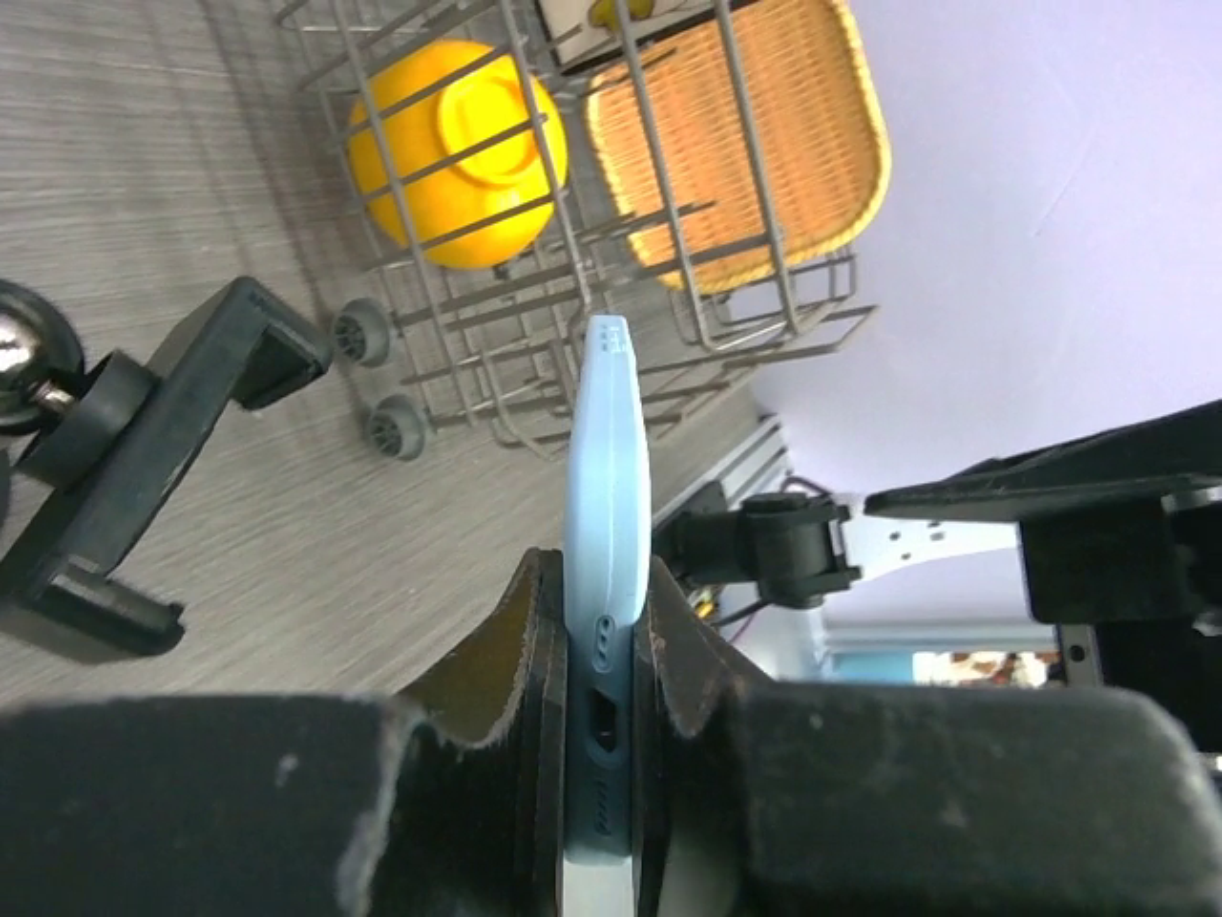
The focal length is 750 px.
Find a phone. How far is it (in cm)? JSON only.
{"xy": [608, 453], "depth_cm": 10.0}
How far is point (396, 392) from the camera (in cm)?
42.1
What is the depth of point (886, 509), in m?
0.237
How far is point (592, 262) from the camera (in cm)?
60.1
